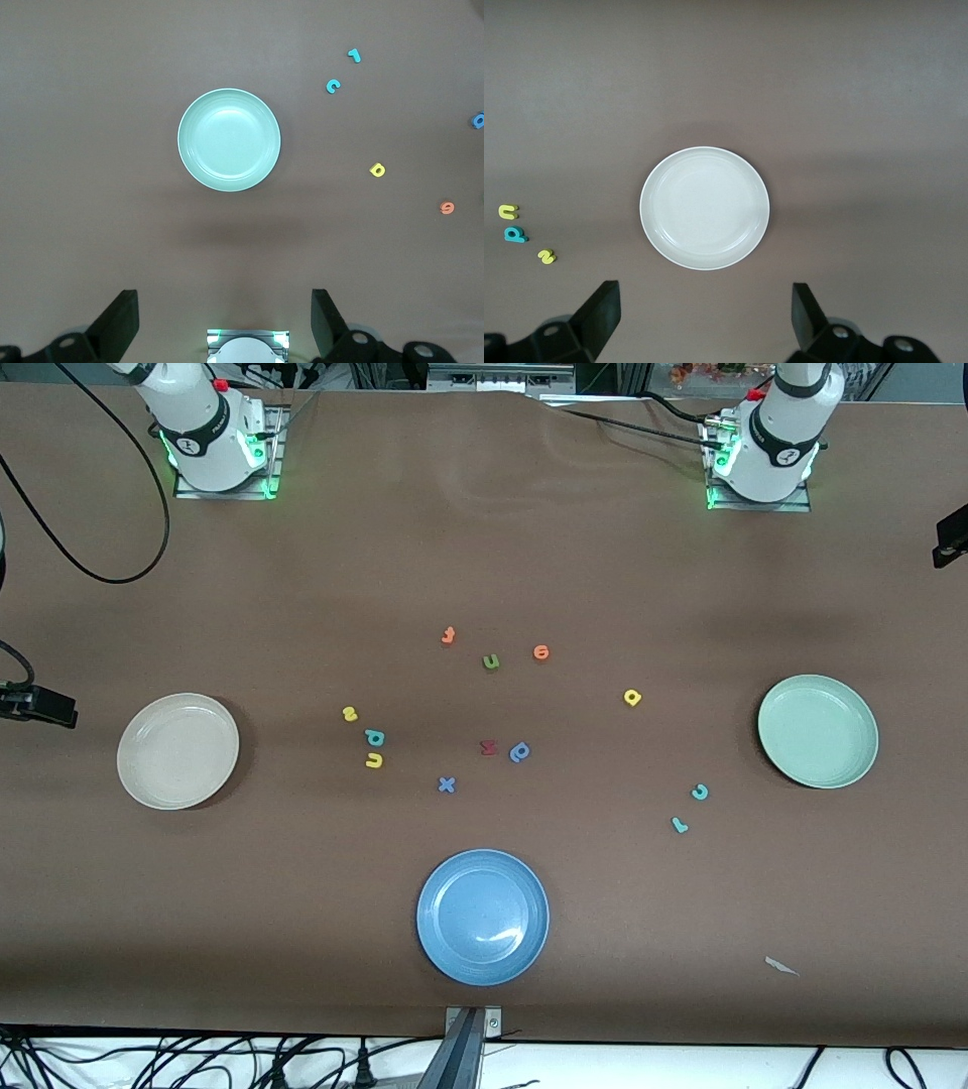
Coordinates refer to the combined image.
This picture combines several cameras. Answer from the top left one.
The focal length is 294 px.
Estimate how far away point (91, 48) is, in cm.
54.9
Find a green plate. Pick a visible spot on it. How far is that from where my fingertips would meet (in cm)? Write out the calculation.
Where the fingertips would meet: pixel (225, 295), depth ~ 16.4 cm
Green plate: pixel (230, 139), depth ~ 57.9 cm
Forward = object depth - fingertip depth = 57.9 - 16.4 = 41.5 cm
Right of the fingertips ~ -1.8 cm
Down from the fingertips ~ -15.2 cm
Total distance = sqrt(forward**2 + right**2 + down**2) = sqrt(41.5**2 + (-1.8)**2 + (-15.2)**2) = 44.2 cm
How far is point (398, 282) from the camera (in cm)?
65.5
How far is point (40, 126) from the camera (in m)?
0.58
